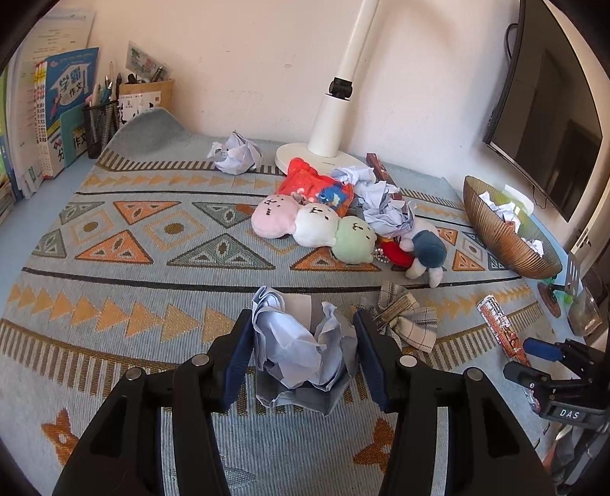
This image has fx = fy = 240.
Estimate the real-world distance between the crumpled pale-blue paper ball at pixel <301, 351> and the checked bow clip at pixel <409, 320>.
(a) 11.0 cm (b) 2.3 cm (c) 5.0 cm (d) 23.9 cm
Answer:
a
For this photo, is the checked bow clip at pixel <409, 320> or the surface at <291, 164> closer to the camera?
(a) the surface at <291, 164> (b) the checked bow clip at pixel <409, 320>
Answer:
b
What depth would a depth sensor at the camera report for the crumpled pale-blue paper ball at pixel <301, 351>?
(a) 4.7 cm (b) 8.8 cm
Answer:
b
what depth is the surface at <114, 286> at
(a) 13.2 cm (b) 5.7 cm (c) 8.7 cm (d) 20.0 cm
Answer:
a
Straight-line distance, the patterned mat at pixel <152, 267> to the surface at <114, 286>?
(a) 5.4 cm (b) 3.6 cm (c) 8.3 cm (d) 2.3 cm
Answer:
b
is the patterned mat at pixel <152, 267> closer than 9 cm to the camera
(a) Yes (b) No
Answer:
b
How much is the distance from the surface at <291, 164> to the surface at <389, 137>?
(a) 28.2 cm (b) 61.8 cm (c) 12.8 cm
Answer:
a
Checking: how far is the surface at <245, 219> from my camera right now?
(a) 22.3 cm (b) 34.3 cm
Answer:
a
